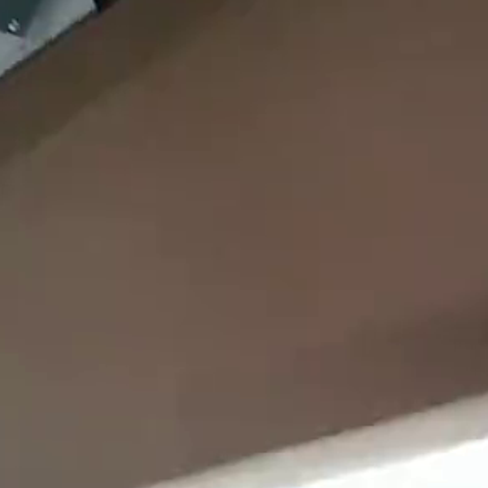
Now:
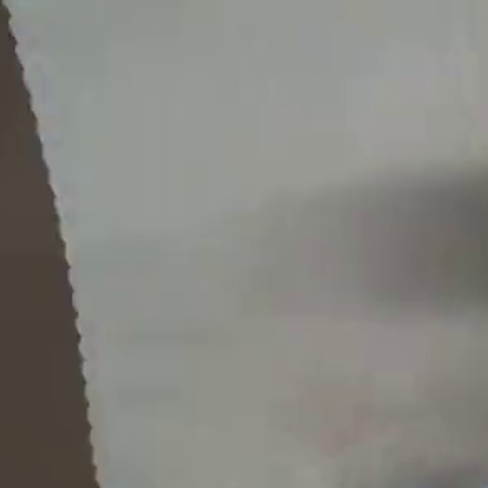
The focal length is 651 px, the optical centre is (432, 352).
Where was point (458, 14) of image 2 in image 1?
out of view
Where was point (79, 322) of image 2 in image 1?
out of view
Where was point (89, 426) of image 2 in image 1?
out of view
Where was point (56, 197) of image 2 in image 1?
out of view
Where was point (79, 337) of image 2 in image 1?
out of view
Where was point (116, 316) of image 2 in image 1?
out of view
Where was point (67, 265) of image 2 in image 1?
out of view
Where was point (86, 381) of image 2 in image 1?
out of view
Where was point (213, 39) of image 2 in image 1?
out of view
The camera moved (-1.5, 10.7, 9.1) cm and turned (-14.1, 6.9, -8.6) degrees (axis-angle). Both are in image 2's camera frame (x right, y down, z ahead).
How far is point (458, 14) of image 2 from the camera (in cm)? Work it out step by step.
Same point in image 1: out of view, so can't triangulate
Depth ≈ 13.3 cm
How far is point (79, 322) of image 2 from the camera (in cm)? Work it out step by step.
Same point in image 1: out of view, so can't triangulate
Depth ≈ 19.0 cm
